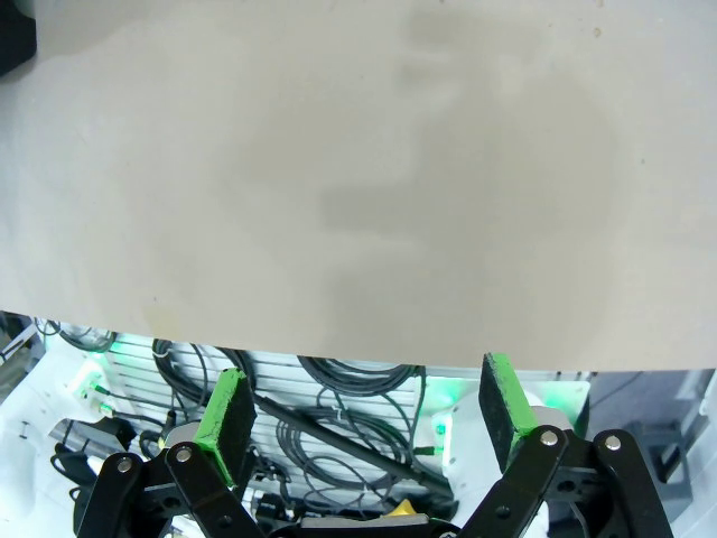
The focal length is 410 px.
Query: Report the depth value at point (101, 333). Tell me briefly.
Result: Its depth is about 643 mm.
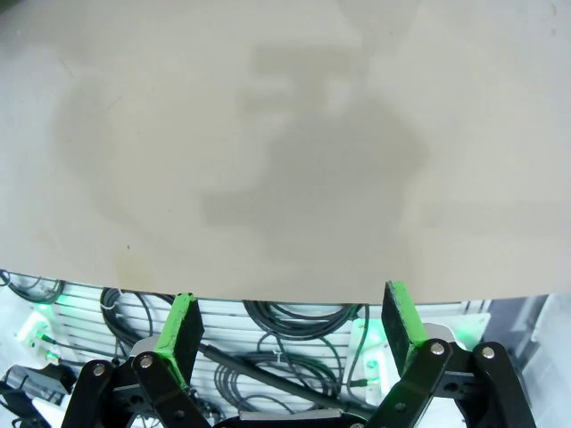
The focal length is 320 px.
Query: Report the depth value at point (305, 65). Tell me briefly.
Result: Its depth is about 204 mm.
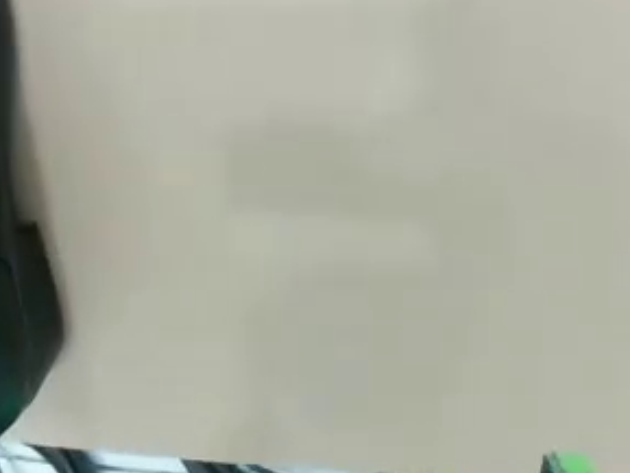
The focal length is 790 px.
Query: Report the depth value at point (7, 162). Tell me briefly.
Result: Its depth is about 282 mm.
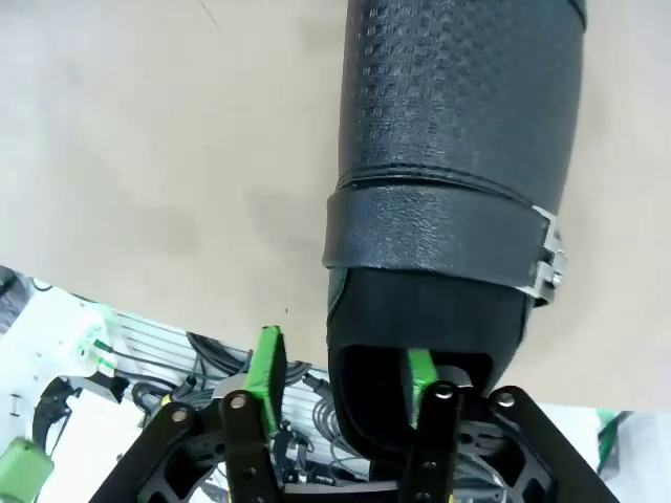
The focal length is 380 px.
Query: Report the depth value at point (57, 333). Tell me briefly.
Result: Its depth is about 482 mm.
